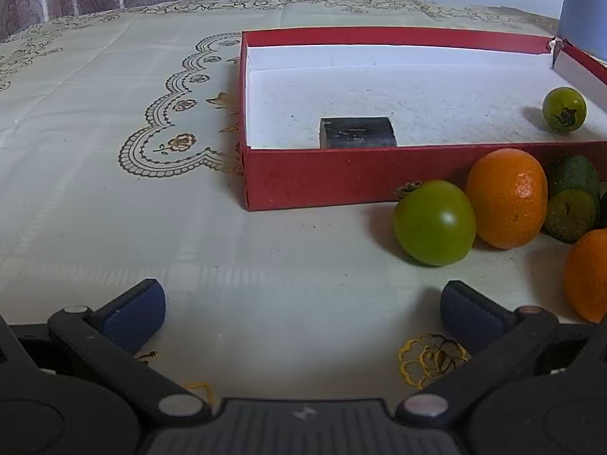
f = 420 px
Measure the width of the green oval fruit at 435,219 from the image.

33mm

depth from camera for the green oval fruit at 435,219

155mm

